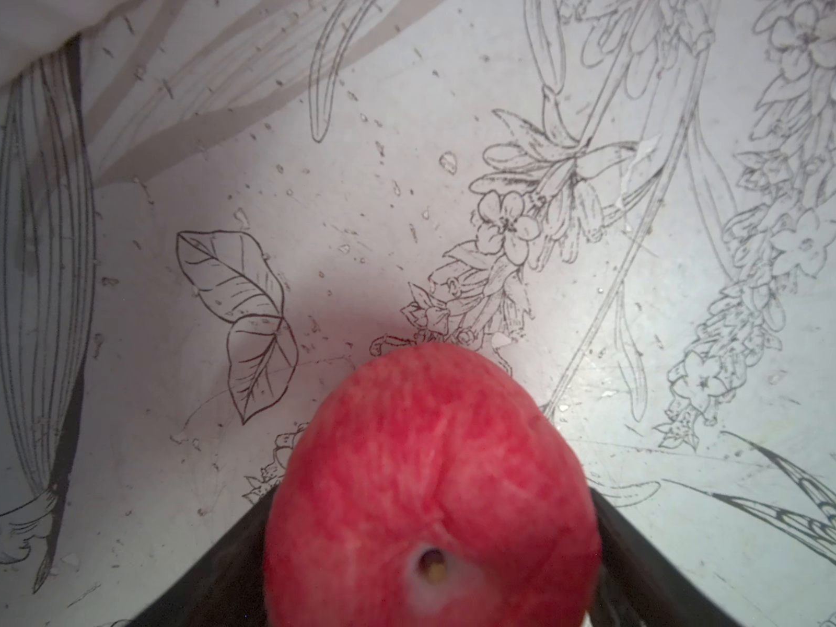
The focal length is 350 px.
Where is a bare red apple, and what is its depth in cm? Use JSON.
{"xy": [428, 477], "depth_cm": 6.0}
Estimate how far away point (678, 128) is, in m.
0.110
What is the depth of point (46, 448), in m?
0.132
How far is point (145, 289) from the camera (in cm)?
12.2
